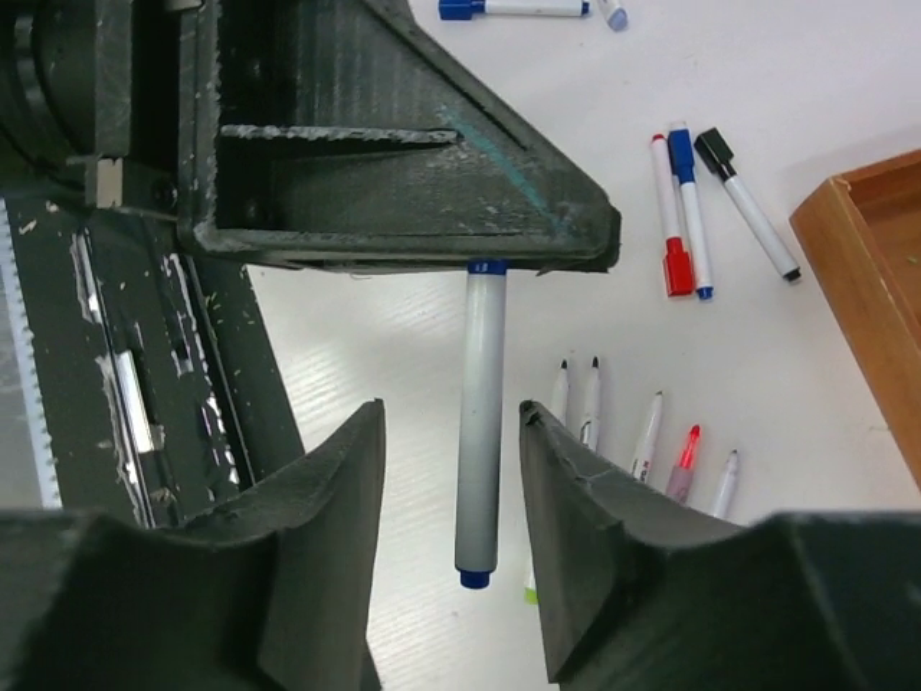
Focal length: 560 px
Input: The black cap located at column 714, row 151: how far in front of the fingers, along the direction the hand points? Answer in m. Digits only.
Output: 0.223
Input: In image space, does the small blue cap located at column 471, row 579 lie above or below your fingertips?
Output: below
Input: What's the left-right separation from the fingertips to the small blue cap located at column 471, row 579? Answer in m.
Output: 0.004 to the right
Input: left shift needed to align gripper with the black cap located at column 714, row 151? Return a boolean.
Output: false
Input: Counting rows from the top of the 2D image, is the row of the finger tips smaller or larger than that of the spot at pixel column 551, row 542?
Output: smaller
